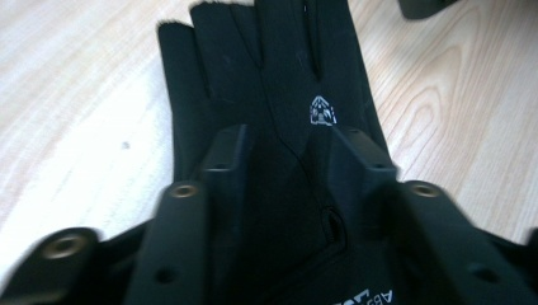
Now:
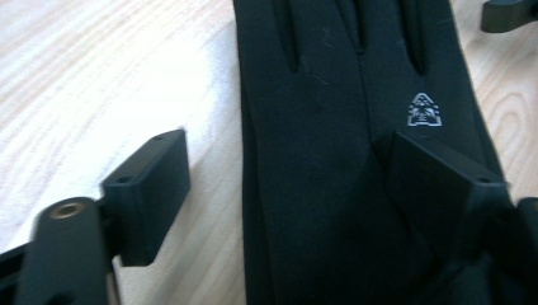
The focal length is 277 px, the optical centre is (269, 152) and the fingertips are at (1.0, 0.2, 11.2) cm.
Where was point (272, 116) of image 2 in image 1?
[195, 131]
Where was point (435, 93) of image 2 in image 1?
[330, 96]
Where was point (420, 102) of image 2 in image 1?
[318, 104]
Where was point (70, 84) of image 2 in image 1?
[33, 114]
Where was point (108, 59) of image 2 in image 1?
[65, 90]
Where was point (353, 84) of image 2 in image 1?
[256, 96]
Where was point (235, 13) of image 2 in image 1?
[160, 49]
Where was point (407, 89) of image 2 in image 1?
[306, 95]
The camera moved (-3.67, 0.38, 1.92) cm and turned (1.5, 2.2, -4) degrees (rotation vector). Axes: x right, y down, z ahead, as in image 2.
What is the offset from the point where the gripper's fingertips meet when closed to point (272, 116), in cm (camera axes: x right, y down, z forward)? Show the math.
In image 1: (195, 131)
Lens distortion: small
Corrected for the turn = (195, 131) rotated by (-1.5, -2.2, 4) degrees = (185, 133)
Parallax in x = 185 - 272 = -87 px
Pixels from centre = 185 - 269 = -84 px
Depth = (focal length * move right - pixels from centre * move ahead) / parallax = (277 * (-3.67) - (-84) * 1.92) / (-87) = (-1016.59 - (-161.28)) / (-87) = -855.31 / (-87) = 9.8 cm
Right of the camera = (x - centre x) * depth / focal length = (272 - 269) * 9.8 / 277 = 0.1 cm
Down from the camera = (y - centre y) * depth / focal length = (116 - 152) * 9.8 / 277 = -1.3 cm
From the fingertips = (right, down, depth) - fingertips = (0.1, -1.3, 9.8) - (1.0, 0.2, 11.2) = (-0.9, -1.5, -1.4) cm
If I closed now, would that point be between the fingertips? no
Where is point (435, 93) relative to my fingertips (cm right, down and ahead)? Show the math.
In image 1: (330, 96)
Lens distortion: small
Corrected for the turn = (330, 96) rotated by (-1.5, -2.2, 4) degrees = (322, 108)
Parallax in x = 322 - 435 = -113 px
Pixels from centre = 322 - 269 = 53 px
Depth = (focal length * move right - pixels from centre * move ahead) / parallax = (277 * (-3.67) - 53 * 1.92) / (-113) = (-1016.59 - 101.76) / (-113) = -1118.35 / (-113) = 9.9 cm
Right of the camera = (x - centre x) * depth / focal length = (435 - 269) * 9.9 / 277 = 5.9 cm
Down from the camera = (y - centre y) * depth / focal length = (93 - 152) * 9.9 / 277 = -2.1 cm
From the fingertips = (right, down, depth) - fingertips = (5.9, -2.1, 9.9) - (1.0, 0.2, 11.2) = (4.9, -2.3, -1.3) cm
If I closed now, would that point be between the fingertips? no
